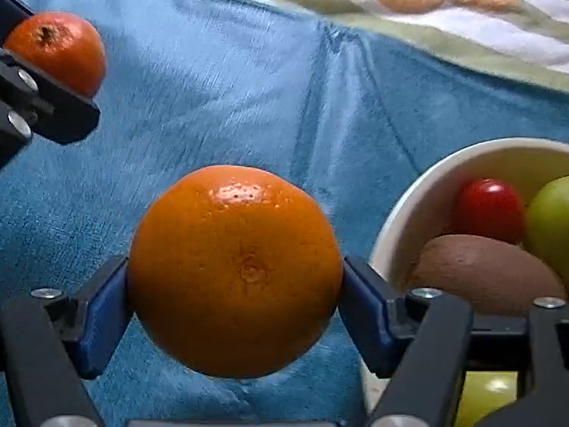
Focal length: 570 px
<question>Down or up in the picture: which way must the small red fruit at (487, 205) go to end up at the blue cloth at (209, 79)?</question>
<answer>up</answer>
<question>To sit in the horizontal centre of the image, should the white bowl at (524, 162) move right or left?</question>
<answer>left</answer>
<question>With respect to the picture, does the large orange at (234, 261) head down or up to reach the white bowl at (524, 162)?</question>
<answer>up</answer>
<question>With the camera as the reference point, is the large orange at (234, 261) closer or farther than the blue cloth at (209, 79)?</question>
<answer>closer</answer>
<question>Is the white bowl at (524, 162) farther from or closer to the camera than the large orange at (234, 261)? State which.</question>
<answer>farther</answer>
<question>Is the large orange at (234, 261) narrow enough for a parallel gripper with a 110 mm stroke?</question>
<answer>Yes</answer>
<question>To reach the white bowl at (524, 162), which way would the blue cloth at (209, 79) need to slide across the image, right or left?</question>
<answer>right</answer>
